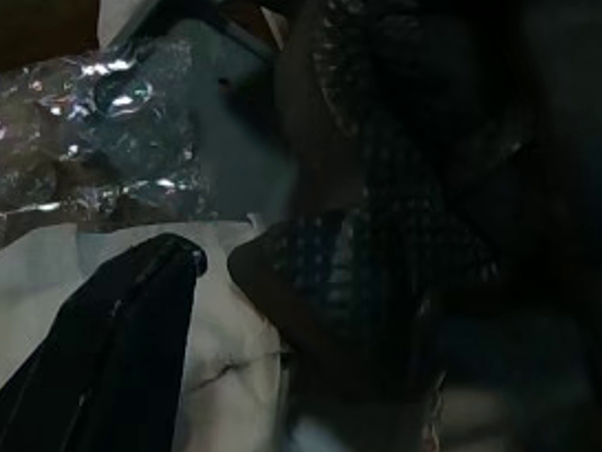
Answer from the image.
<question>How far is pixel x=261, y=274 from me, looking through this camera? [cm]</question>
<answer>Pixel x=261, y=274 sits about 14.3 cm away.</answer>
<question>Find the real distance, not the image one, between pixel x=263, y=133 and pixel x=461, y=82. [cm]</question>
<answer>~6.0 cm</answer>
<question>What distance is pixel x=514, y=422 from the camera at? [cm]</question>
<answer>16.9 cm or so.</answer>
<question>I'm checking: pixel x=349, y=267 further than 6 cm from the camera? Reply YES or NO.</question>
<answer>YES</answer>
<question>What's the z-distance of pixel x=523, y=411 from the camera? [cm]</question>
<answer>Somewhere near 16.8 cm.</answer>
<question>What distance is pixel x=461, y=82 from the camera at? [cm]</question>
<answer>13.6 cm from the camera.</answer>
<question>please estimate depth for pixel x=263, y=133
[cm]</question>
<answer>About 18.6 cm.</answer>
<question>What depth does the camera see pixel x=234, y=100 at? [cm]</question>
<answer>It's 18.4 cm away.</answer>
